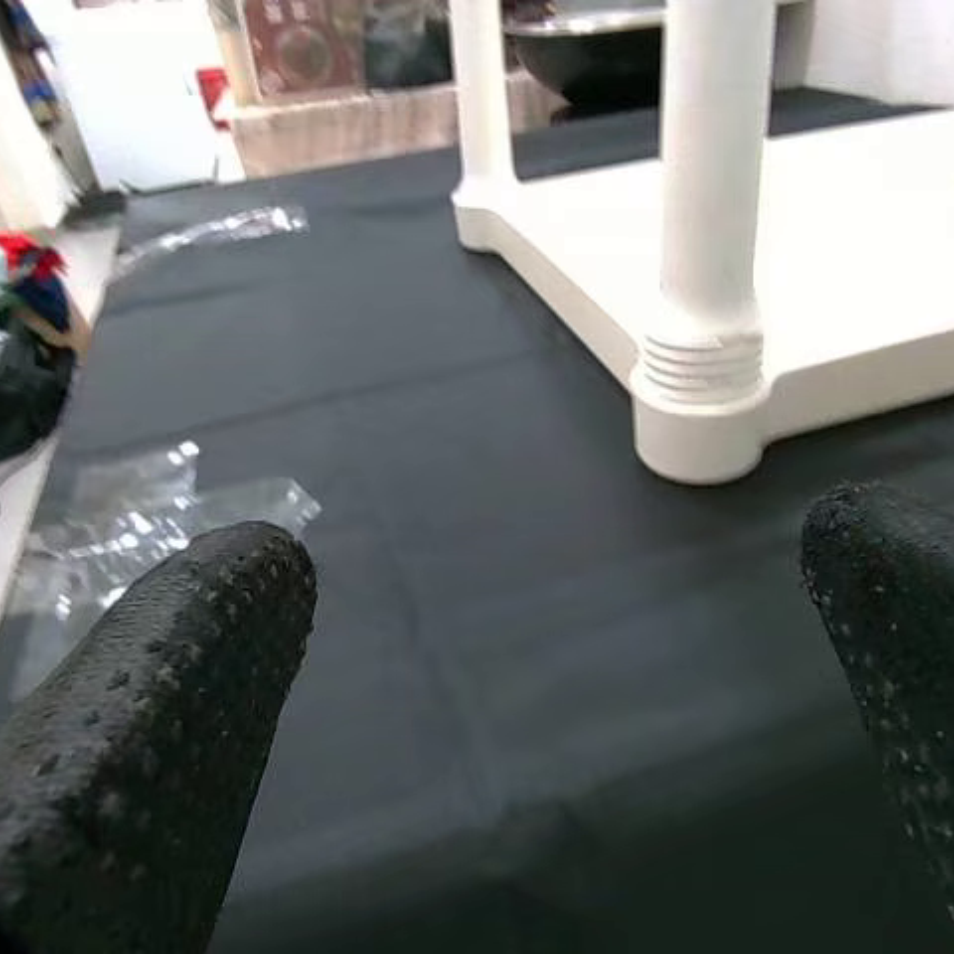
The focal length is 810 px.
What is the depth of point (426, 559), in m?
0.30
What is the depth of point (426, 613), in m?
0.28
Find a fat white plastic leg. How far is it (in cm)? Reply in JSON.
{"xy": [481, 98], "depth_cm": 53.4}
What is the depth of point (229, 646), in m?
0.08
